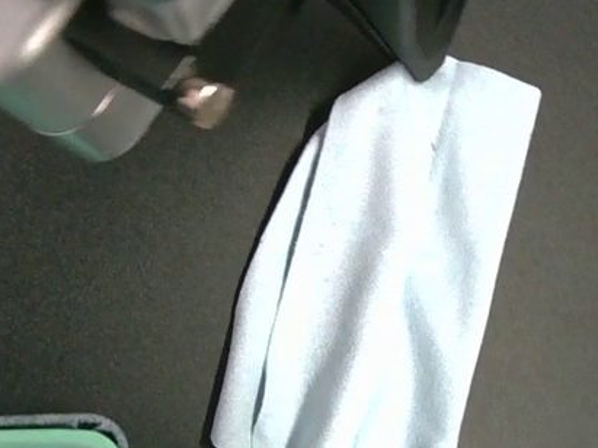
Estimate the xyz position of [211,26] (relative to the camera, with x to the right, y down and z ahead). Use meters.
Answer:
(-0.009, -0.020, 0.066)

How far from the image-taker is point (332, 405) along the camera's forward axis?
0.161m

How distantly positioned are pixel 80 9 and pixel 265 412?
0.378ft

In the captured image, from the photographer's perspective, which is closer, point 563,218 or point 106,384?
point 106,384

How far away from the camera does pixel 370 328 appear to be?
16.7cm

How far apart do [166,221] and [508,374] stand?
0.105m

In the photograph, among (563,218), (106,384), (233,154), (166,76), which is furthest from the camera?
(563,218)

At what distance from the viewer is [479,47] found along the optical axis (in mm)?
204

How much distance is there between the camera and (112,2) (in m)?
0.063

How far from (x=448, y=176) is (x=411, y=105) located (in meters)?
0.024

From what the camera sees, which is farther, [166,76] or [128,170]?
[128,170]

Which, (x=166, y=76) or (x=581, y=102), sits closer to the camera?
(x=166, y=76)

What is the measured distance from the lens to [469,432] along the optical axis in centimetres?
17.1

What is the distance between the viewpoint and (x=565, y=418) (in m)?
0.179

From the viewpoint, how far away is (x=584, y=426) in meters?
0.180

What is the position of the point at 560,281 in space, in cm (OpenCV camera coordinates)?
(8.1, 1.8, 19.0)

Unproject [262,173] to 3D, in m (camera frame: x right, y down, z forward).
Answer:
(-0.010, -0.014, 0.174)

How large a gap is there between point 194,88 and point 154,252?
0.335 ft

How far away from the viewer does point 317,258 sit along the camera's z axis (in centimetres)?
17.1

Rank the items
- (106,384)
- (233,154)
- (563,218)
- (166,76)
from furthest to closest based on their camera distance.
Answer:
(563,218) > (233,154) > (106,384) > (166,76)

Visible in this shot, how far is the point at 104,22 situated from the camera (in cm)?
6.5
